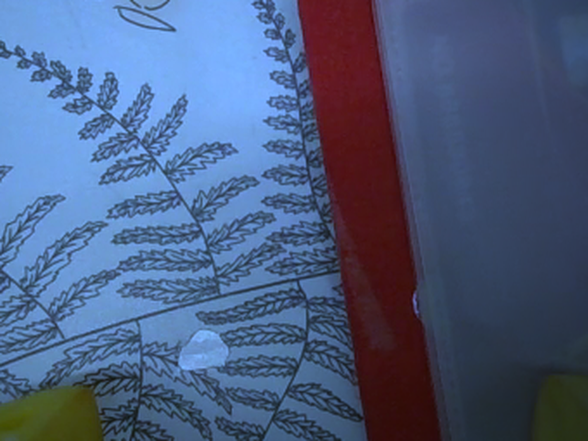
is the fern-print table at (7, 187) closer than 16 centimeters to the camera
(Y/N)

Y.

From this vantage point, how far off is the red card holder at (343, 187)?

About 10.3 centimeters.

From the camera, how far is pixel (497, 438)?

About 10.0 centimeters.

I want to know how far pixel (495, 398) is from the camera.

About 10.0 centimeters.

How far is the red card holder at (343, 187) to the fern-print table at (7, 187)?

About 5.3 centimeters.

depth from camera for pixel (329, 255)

About 10.4 centimeters.

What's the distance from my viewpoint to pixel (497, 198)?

About 10.1 centimeters.

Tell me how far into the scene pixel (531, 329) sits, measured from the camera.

About 10.1 centimeters.

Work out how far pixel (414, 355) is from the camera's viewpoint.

About 10.1 centimeters.

